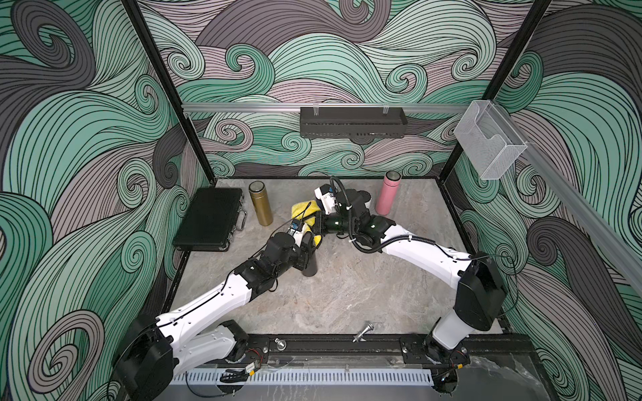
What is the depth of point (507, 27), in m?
0.775
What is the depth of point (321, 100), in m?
0.972
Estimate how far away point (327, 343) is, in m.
0.770
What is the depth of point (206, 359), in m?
0.566
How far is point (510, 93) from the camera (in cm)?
85.0
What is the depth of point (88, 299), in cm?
60.3
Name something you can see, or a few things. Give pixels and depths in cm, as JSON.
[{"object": "gold thermos", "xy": [257, 190], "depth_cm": 89.8}, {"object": "black base rail", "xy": [264, 350], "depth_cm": 74.2}, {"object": "white slotted cable duct", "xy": [206, 377], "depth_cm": 71.1}, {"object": "black case", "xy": [211, 221], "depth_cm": 100.2}, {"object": "silver bolt", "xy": [369, 327], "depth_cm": 77.2}]
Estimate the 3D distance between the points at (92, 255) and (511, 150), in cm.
122.8
